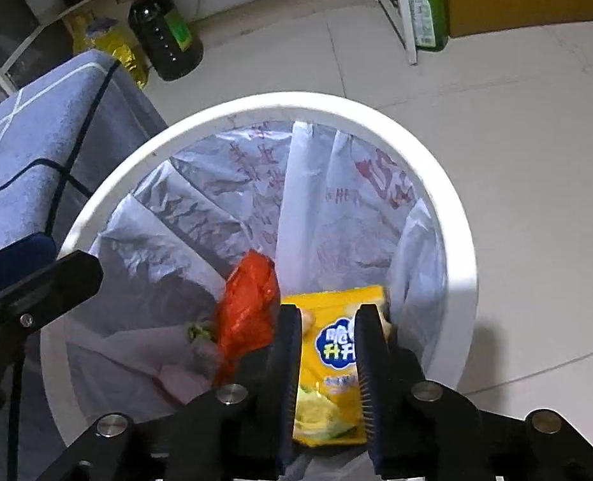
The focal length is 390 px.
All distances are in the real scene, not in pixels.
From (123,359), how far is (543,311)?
1.720 ft

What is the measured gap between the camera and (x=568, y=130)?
24.11 inches

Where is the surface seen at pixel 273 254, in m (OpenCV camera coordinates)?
(-0.018, 0.011, 0.308)

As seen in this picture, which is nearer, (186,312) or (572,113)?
(186,312)

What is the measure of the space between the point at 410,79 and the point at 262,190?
0.691 m

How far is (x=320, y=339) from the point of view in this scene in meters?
0.268

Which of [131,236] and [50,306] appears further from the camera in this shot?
[131,236]

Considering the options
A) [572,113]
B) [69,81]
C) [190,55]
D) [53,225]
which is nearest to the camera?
[53,225]

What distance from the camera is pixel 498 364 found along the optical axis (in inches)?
18.25

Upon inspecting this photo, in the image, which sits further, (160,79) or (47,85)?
(160,79)

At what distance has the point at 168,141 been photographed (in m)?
0.247

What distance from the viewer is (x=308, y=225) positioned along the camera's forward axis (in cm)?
27.0

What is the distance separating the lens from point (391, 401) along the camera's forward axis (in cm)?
7.8

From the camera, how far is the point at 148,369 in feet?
0.830

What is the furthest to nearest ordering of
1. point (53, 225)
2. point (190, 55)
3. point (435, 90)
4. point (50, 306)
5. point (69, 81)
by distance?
1. point (190, 55)
2. point (435, 90)
3. point (69, 81)
4. point (53, 225)
5. point (50, 306)

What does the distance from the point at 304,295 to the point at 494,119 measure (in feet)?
2.009

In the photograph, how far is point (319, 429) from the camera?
0.733ft

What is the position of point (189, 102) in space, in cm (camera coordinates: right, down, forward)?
(-30.6, -38.6, 103.4)

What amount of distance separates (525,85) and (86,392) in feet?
2.973

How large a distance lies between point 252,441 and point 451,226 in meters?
0.120

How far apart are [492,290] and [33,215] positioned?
0.560 m

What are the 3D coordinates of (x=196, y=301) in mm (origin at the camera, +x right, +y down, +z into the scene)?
(-82, 50, 314)

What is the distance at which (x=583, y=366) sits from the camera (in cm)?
41.3
